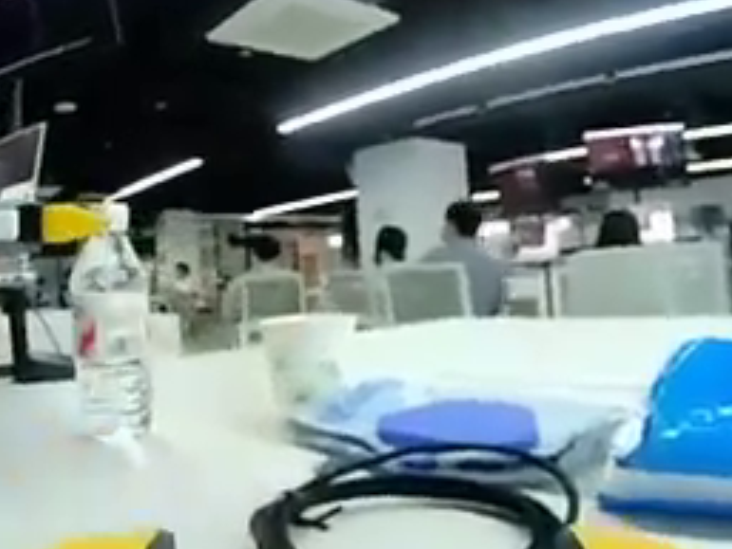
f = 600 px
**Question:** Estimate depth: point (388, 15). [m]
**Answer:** 3.770 meters

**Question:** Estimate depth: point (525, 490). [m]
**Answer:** 0.290 meters

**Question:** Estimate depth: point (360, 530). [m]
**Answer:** 0.257 meters

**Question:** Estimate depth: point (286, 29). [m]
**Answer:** 3.859 meters

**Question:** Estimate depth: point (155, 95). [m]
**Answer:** 5.158 meters

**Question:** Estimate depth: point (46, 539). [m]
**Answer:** 0.238 meters

